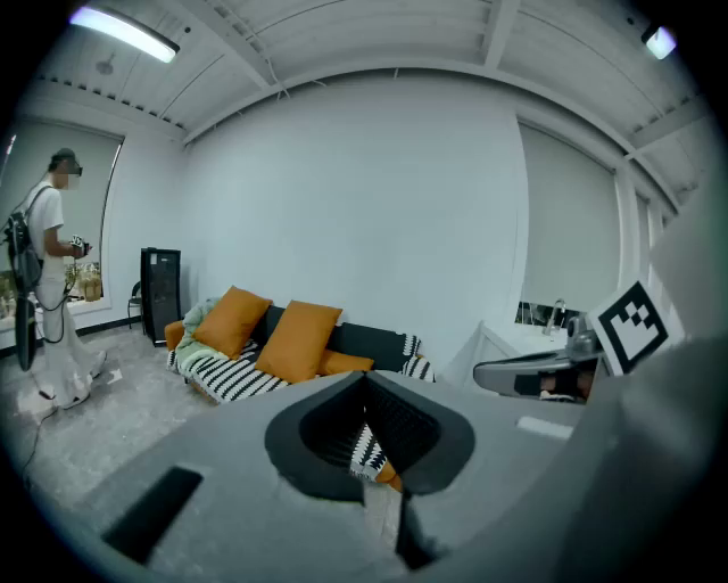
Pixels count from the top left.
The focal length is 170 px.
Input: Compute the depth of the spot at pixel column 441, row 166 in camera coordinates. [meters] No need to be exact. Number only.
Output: 0.90
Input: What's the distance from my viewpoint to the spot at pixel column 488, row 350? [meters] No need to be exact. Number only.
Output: 0.84
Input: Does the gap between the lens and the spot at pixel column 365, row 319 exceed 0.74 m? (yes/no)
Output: Yes
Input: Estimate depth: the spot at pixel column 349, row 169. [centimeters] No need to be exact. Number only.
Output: 104
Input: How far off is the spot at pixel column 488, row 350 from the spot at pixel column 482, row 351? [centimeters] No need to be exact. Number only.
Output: 6
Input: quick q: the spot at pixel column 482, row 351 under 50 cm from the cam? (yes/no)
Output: No
